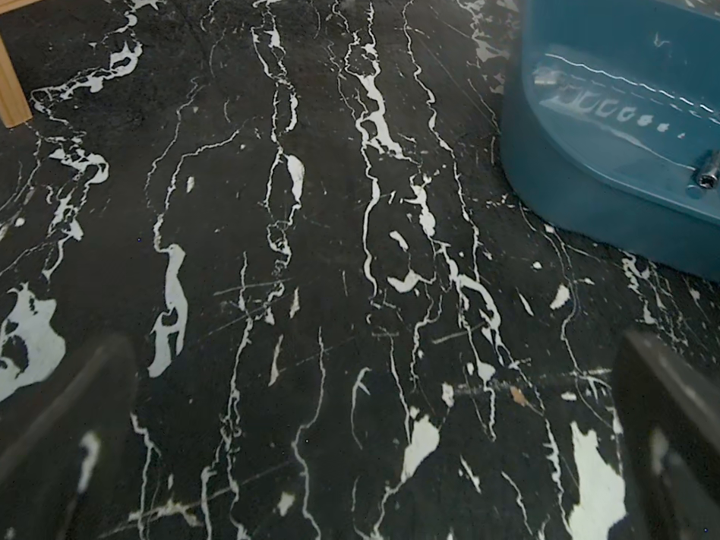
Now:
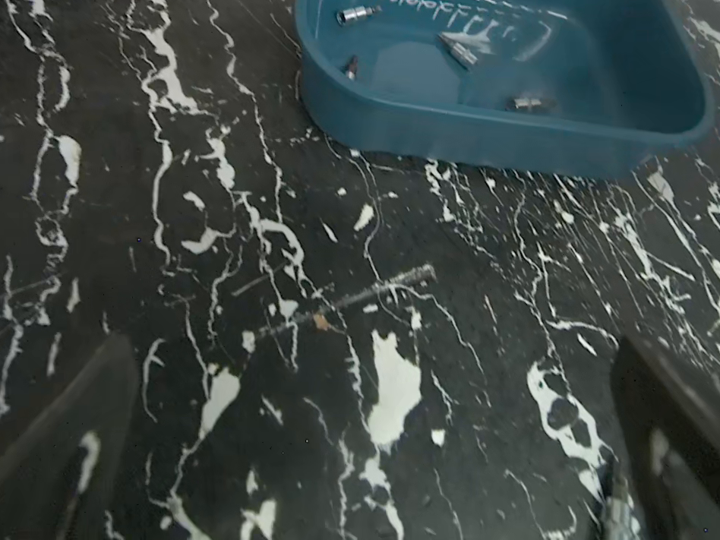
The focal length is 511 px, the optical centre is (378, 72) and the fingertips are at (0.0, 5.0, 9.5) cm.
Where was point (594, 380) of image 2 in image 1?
out of view
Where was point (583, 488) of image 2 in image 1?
out of view
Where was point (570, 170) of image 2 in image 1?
out of view
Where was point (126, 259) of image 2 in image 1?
[339, 281]
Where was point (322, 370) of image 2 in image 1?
[520, 447]
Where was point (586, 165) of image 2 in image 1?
out of view
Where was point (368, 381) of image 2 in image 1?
[568, 475]
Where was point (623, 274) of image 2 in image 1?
out of view
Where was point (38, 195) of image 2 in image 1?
[269, 203]
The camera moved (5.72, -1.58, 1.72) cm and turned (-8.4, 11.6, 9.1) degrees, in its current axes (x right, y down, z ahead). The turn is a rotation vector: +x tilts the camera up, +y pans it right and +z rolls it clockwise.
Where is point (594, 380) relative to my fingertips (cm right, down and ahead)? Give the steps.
Same point in image 1: out of view, so can't triangulate
Depth by eye ~ 24.7 cm
Right of the camera ~ 10.5 cm
Down from the camera ~ 14.0 cm
Offset = (right, down, depth) - fingertips = (10.5, 14.0, 24.7) - (0.0, 5.0, 9.5) = (10.5, 9.0, 15.2) cm
Between the fingers? no
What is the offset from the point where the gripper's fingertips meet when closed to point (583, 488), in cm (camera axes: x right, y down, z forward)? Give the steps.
Same point in image 1: out of view, so can't triangulate
Depth by eye ~ 22.0 cm
Right of the camera ~ 8.9 cm
Down from the camera ~ 16.8 cm
Offset = (right, down, depth) - fingertips = (8.9, 16.8, 22.0) - (0.0, 5.0, 9.5) = (8.9, 11.8, 12.5) cm
Between the fingers? no
